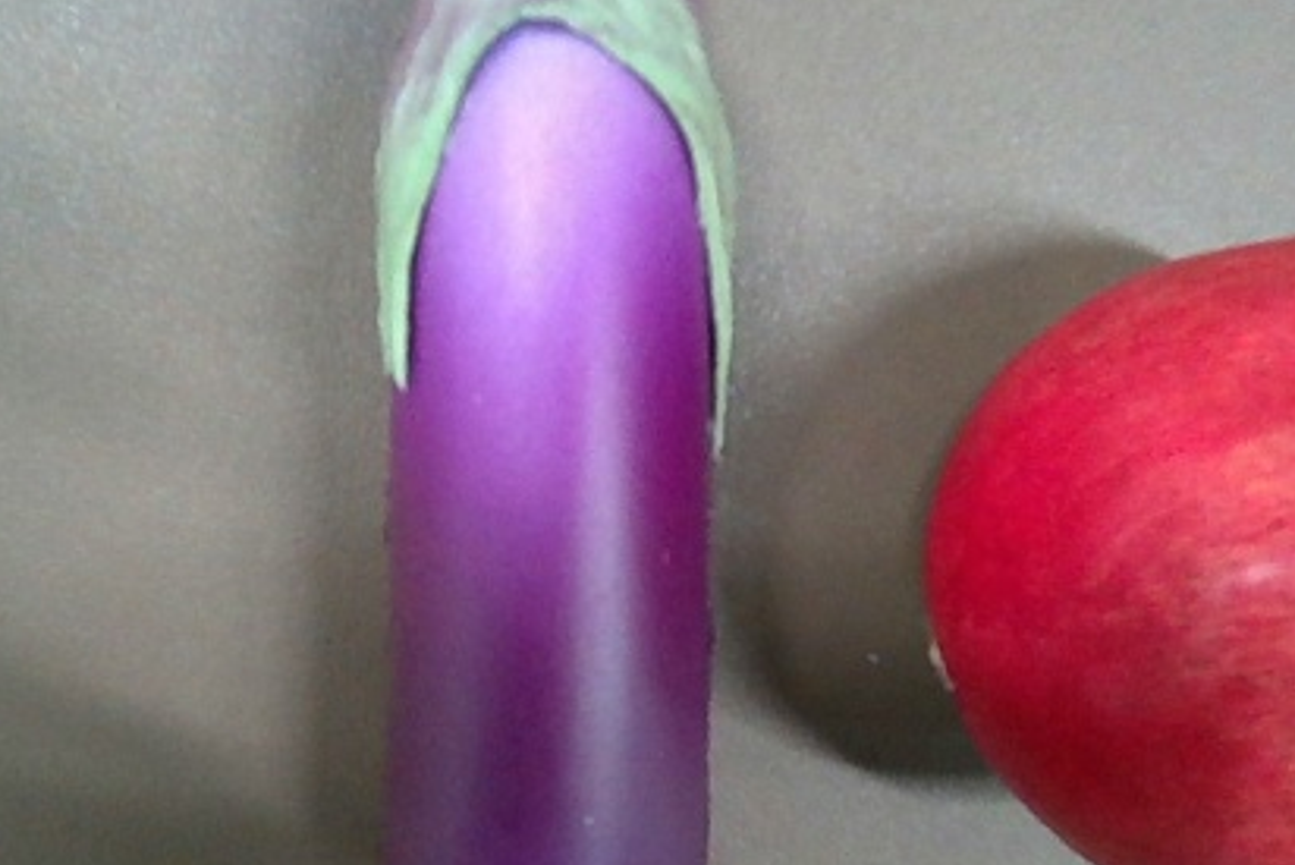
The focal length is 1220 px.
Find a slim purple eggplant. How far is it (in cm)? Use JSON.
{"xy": [554, 196], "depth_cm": 11.2}
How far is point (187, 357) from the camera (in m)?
0.14
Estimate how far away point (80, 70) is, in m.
0.14
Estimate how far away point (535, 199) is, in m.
0.11
